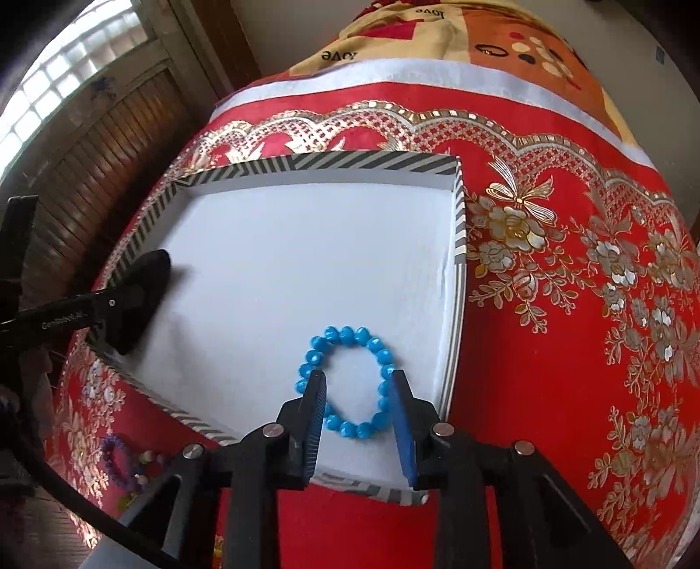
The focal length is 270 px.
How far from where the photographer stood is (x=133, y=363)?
0.628 feet

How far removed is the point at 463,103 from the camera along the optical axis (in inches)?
8.00

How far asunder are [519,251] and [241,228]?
237mm

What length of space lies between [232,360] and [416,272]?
0.456 ft

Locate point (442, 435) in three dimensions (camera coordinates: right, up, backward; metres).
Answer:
(0.028, -0.039, -0.075)

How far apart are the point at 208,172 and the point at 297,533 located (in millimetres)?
337

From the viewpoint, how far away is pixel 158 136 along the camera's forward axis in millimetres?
388

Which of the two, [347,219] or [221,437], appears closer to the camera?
[221,437]

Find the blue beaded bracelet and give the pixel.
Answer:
(346, 381)

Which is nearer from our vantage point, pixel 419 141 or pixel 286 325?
pixel 286 325

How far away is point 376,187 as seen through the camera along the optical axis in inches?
8.48

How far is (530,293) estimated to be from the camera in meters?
0.155

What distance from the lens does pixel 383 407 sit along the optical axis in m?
0.138

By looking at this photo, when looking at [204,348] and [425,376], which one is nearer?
[425,376]

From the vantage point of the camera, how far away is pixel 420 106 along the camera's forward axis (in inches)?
8.47

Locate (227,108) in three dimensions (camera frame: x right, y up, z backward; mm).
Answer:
(-203, 330, -314)

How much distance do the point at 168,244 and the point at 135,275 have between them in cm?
7.5

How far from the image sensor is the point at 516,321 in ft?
0.490
